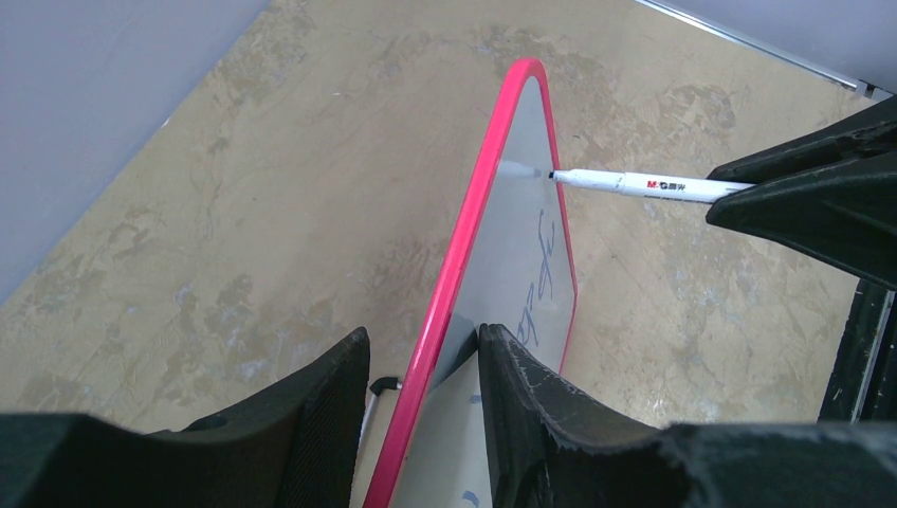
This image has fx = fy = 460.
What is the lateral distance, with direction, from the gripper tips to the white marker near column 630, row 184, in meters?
0.080 to the right
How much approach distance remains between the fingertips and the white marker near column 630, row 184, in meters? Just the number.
0.066
